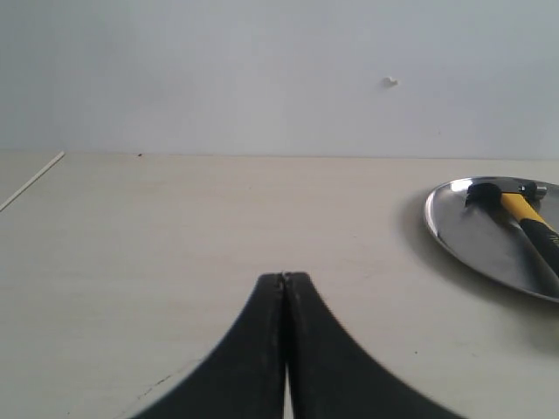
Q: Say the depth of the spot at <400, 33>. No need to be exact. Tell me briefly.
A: Approximately 24 inches.
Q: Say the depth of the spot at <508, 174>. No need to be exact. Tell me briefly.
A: Approximately 25 inches.
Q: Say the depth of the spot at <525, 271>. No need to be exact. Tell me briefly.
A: Approximately 17 inches.
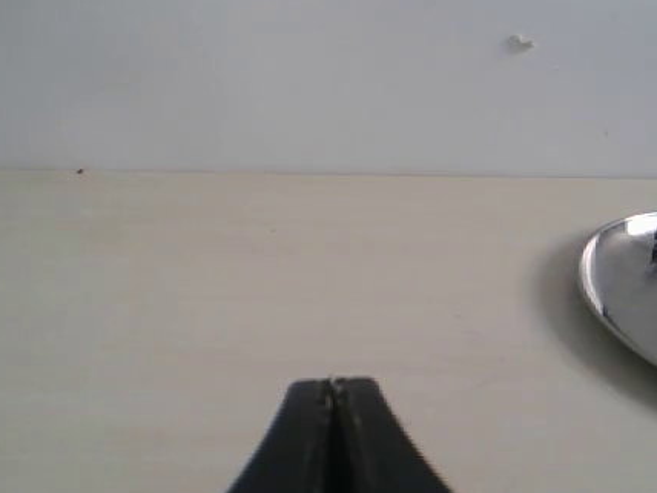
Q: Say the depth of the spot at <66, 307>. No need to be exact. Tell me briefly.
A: Approximately 20 inches.
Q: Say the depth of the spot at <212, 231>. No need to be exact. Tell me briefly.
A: Approximately 24 inches.
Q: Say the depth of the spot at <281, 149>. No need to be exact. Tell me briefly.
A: Approximately 27 inches.
